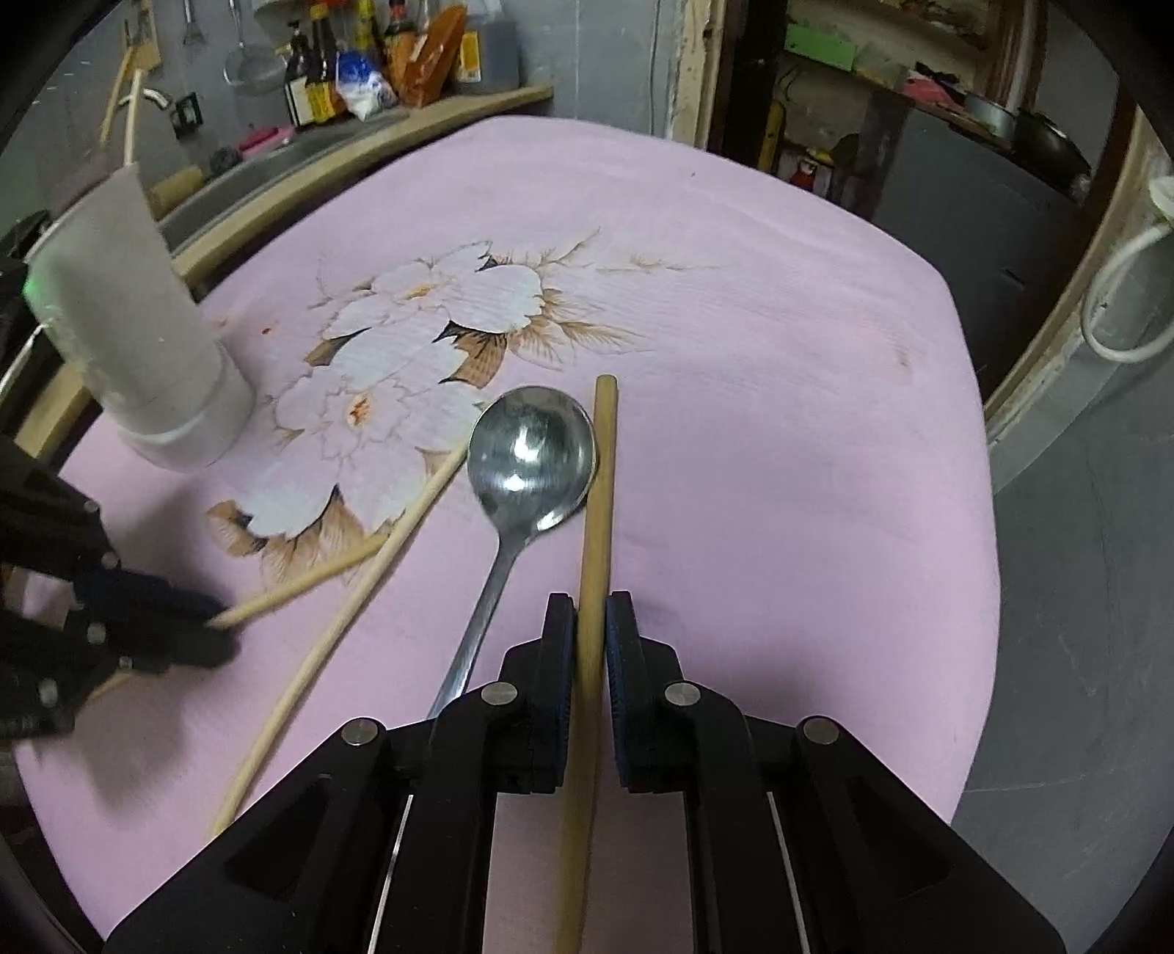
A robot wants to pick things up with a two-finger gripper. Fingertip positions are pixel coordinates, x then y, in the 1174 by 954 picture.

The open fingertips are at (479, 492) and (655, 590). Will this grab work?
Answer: No

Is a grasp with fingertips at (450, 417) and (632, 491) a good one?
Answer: Yes

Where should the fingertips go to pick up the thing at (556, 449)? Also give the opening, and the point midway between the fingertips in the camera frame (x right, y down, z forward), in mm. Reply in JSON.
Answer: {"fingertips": [[453, 426], [625, 478]], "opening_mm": 59, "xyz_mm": [-15, -12, 141]}

